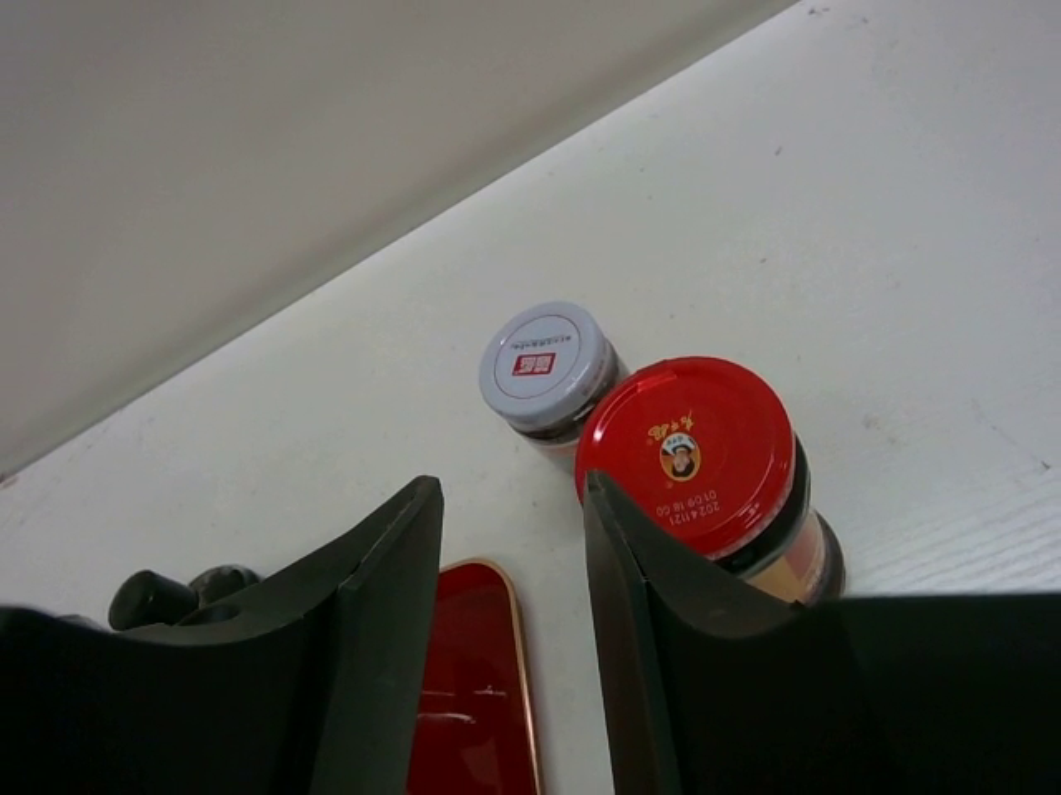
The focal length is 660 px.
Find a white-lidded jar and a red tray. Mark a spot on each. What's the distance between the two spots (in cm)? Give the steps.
White-lidded jar: at (551, 365), depth ≈ 28.8 cm
Red tray: at (473, 746), depth ≈ 31.5 cm
Difference in the image plane ≈ 18.8 cm
Depth difference = 31.5 - 28.8 = 2.7 cm
Straight-line distance = sqrt(difference in the image plane^2 + depth difference^2) = sqrt(18.8^2 + 2.7^2) = 19.0 cm
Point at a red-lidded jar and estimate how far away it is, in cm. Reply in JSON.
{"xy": [693, 438], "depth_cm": 19.1}
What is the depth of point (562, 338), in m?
0.293
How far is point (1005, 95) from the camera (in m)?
0.356
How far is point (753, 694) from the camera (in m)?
0.044
